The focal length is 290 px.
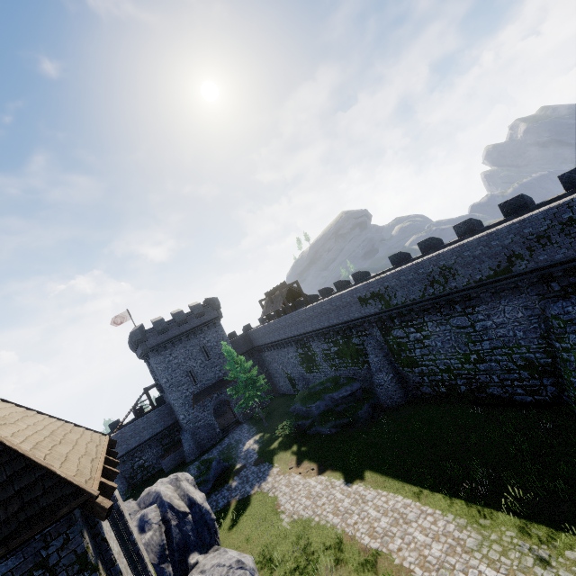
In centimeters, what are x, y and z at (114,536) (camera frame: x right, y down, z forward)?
(-412, 592, 686)

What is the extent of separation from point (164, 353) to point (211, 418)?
1031 cm

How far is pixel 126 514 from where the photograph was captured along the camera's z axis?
9633 millimetres

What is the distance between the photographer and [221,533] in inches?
730

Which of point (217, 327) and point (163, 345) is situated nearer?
point (163, 345)

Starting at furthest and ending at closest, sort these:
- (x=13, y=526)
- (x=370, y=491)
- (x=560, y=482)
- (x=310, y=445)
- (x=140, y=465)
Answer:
(x=140, y=465) → (x=310, y=445) → (x=370, y=491) → (x=560, y=482) → (x=13, y=526)

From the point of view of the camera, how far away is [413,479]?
15453 millimetres

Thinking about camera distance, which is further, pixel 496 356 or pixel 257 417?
pixel 257 417

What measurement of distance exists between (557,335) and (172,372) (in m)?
36.5

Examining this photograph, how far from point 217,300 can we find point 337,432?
24.7 metres

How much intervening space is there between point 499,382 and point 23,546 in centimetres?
2239

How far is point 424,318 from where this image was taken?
2070cm

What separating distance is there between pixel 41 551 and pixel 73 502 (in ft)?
3.53

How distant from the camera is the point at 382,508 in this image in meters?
14.6

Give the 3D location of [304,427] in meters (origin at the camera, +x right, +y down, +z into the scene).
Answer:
(1.56, 13.04, 27.02)

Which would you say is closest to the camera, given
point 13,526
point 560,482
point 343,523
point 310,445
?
point 13,526

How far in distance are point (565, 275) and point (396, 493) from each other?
13891 mm

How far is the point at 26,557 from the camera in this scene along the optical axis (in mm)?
5133

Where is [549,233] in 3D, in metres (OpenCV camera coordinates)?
(12.26, -2.55, 13.50)

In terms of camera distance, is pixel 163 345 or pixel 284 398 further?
pixel 284 398

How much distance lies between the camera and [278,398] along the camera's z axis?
134 feet

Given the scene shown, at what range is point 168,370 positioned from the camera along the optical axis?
36188 mm

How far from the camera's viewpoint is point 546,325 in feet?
50.1
